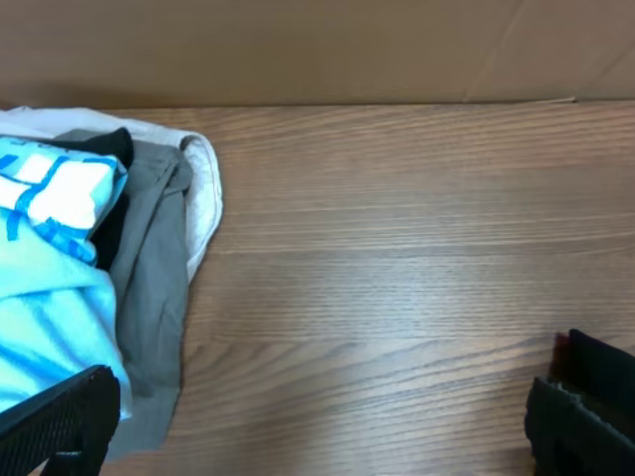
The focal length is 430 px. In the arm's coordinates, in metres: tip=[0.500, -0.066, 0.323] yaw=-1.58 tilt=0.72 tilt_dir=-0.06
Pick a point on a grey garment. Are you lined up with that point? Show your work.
Grey garment: at (148, 263)
Going straight down, the gripper lands at: (309, 362)
Error right in the picture: about -0.131 m
Error up in the picture: about 0.077 m
Picture right, in the arm's axes = (cos(yaw), sin(yaw)) = (cos(-1.58), sin(-1.58)) = (-0.009, -1.000)
Picture up, in the arm's axes = (-sin(yaw), cos(yaw)) = (1.000, -0.009)
Move = error right * picture right + error up * picture up = -0.131 * (-0.009, -1.000) + 0.077 * (1.000, -0.009) = (0.078, 0.130) m
New position = tip + move = (0.500, -0.066) + (0.078, 0.130) = (0.578, 0.064) m
Length of the move = sqrt(0.078^2 + 0.130^2) = 0.152 m
Lined up (within 0.02 m)? 0.152 >= 0.02, so no
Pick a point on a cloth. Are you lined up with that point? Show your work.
Cloth: at (8, 299)
Going straight down, the gripper lands at: (309, 362)
Error right in the picture: about -0.171 m
Error up in the picture: about 0.036 m
Picture right, in the arm's axes = (cos(yaw), sin(yaw)) = (cos(-1.58), sin(-1.58)) = (-0.009, -1.000)
Picture up, in the arm's axes = (-sin(yaw), cos(yaw)) = (1.000, -0.009)
Move = error right * picture right + error up * picture up = -0.171 * (-0.009, -1.000) + 0.036 * (1.000, -0.009) = (0.038, 0.171) m
New position = tip + move = (0.500, -0.066) + (0.038, 0.171) = (0.538, 0.105) m
Length of the move = sqrt(0.038^2 + 0.171^2) = 0.175 m
Lined up (within 0.02 m)? 0.175 >= 0.02, so no
